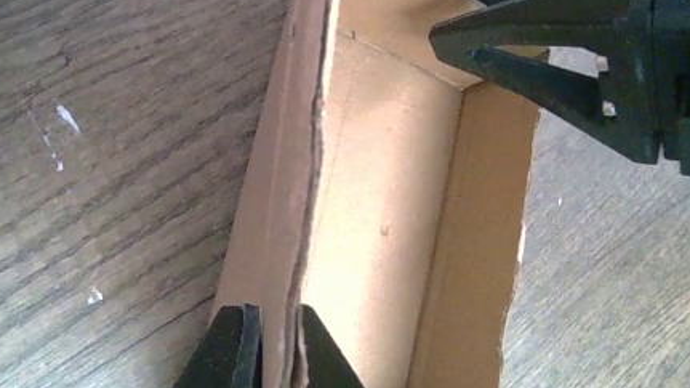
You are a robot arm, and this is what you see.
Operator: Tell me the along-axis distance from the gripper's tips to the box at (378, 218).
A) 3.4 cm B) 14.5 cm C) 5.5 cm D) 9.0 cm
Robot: B)
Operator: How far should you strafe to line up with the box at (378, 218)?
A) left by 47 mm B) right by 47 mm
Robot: B)
